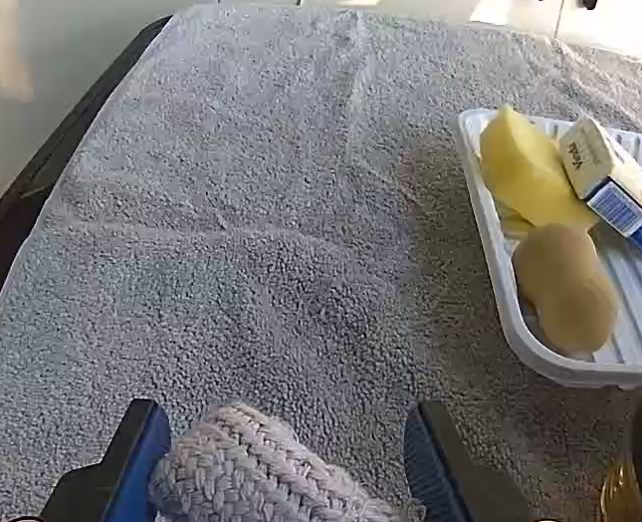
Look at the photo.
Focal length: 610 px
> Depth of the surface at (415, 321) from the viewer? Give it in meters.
around 0.256 meters
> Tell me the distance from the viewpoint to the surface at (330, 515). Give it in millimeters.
around 95 millimeters
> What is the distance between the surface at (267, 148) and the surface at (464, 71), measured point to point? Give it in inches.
around 8.0 inches
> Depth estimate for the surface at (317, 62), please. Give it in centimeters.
around 45.7 centimeters
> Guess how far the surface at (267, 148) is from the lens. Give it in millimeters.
around 357 millimeters
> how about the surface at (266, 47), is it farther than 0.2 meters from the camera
yes
